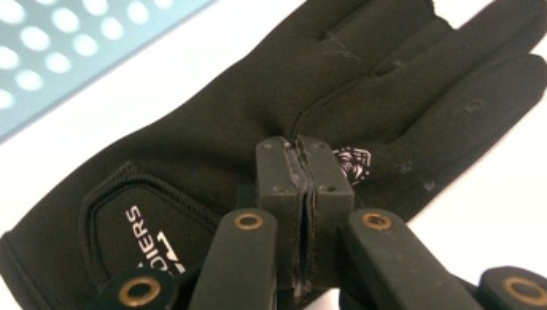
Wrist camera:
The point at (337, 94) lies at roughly 15.6 cm from the camera.
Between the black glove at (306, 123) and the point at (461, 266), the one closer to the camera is the point at (461, 266).
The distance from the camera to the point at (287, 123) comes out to 14.8 cm.
